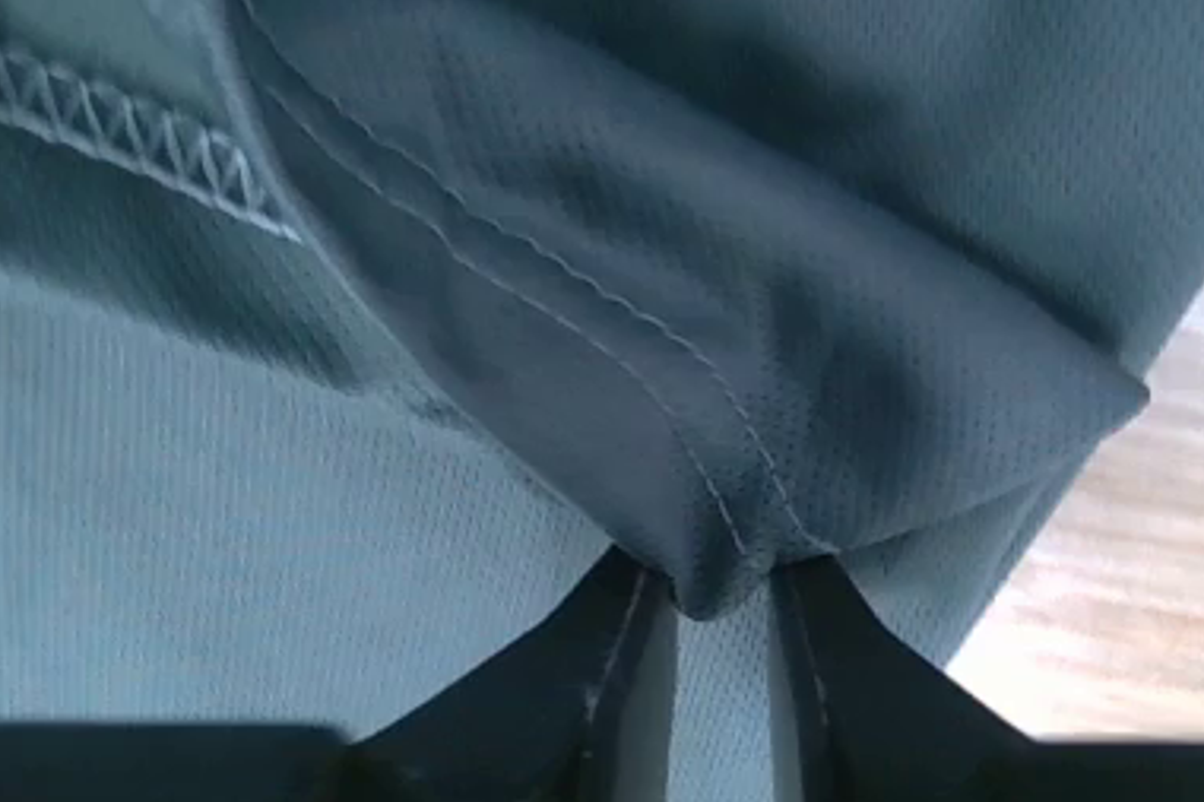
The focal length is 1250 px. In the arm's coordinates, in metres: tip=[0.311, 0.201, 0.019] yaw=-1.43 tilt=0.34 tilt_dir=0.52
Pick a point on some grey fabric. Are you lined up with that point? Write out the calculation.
Grey fabric: at (679, 103)
Going straight down, the gripper lands at: (713, 551)
Error right in the picture ≈ -0.003 m
Error up in the picture ≈ 0.055 m
Picture right, in the arm's axes = (cos(yaw), sin(yaw)) = (cos(-1.43), sin(-1.43)) = (0.140, -0.990)
Picture up, in the arm's axes = (-sin(yaw), cos(yaw)) = (0.990, 0.140)
Move = error right × picture right + error up × picture up = -0.003 × (0.140, -0.990) + 0.055 × (0.990, 0.140) = (0.054, 0.011) m
New position = tip + move = (0.311, 0.201) + (0.054, 0.011) = (0.365, 0.212) m
Length of the move = √(0.054² + 0.011²) = 0.055 m
Lined up (within 0.02 m)? 0.055 ≥ 0.02, so no
